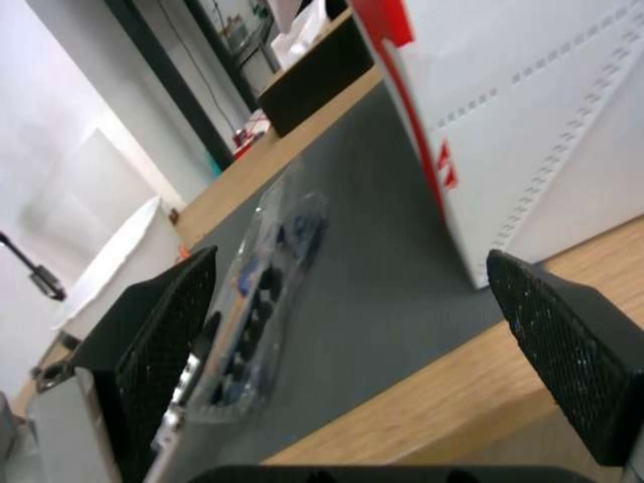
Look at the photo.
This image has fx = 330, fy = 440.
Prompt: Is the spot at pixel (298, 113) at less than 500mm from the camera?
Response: Nope

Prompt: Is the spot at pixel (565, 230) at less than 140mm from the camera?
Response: Nope

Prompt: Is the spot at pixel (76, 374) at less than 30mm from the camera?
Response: Nope

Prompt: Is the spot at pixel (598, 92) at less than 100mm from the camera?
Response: Nope

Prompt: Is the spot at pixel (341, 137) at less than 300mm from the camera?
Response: Nope

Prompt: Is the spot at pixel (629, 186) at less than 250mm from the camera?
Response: Yep

